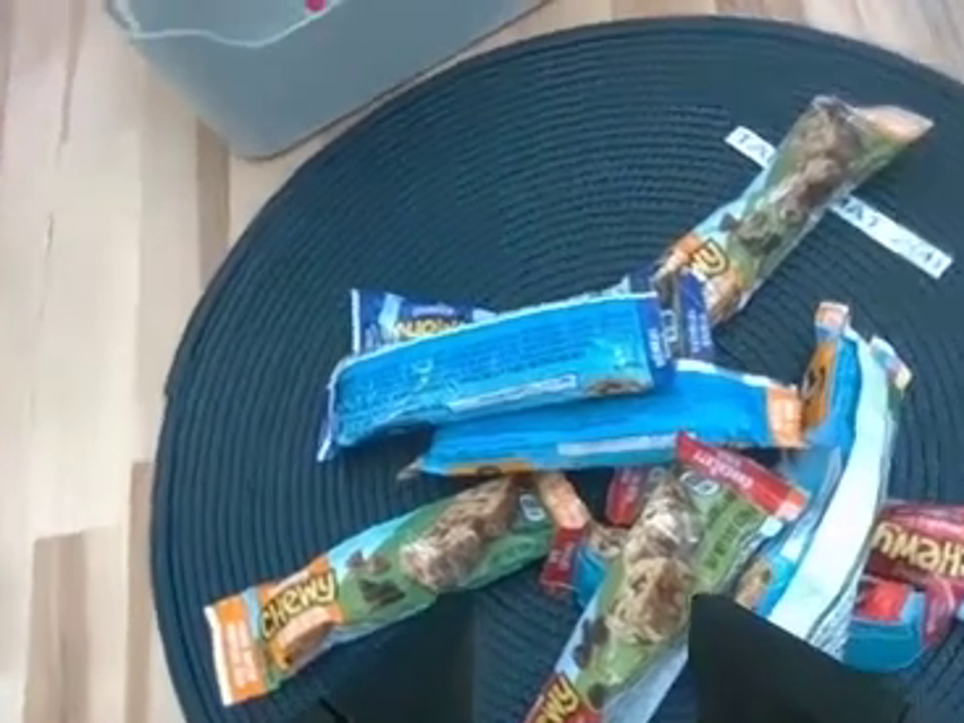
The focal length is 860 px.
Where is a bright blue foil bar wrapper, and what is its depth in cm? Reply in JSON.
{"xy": [571, 350], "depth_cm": 27.4}
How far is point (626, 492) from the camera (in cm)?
28.4
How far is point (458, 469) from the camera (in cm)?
29.4
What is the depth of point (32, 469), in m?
0.356
